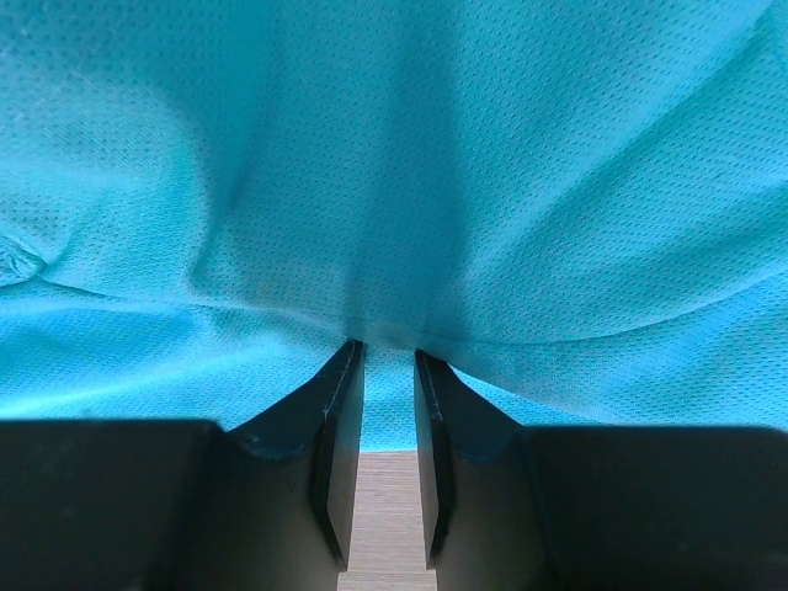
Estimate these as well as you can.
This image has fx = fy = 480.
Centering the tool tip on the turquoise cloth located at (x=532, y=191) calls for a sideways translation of 31 millimeters to the right.
